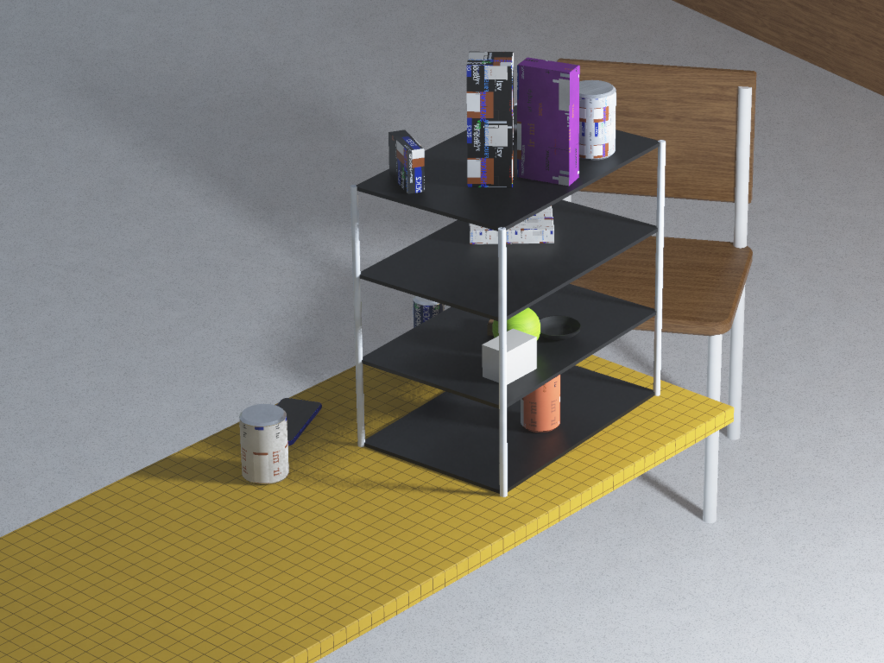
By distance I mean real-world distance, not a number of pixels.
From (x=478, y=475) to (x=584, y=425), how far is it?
0.793ft

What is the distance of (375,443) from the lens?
4.657m

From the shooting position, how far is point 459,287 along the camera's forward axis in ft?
14.702

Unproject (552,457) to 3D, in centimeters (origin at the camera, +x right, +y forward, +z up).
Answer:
(17.7, 460.6, -20.0)

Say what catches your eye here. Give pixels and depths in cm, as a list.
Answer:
- can (264, 444): 451.3 cm

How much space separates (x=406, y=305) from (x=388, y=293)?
0.083 metres

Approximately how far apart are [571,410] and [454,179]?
1.608 feet

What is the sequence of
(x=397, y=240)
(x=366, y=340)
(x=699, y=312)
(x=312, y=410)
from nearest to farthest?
(x=312, y=410) → (x=699, y=312) → (x=366, y=340) → (x=397, y=240)

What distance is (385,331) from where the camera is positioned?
22.525 ft

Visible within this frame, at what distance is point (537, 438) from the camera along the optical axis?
4.663 meters

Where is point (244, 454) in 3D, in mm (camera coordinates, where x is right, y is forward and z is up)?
(-310, 4537, -193)

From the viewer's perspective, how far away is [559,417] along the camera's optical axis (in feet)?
15.403

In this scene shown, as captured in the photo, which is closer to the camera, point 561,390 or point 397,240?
point 561,390

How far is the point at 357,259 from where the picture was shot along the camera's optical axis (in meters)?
4.518

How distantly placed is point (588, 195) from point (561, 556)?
1896mm

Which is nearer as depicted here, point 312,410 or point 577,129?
point 577,129

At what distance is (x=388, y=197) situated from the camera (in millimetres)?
4434

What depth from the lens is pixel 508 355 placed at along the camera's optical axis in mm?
4489
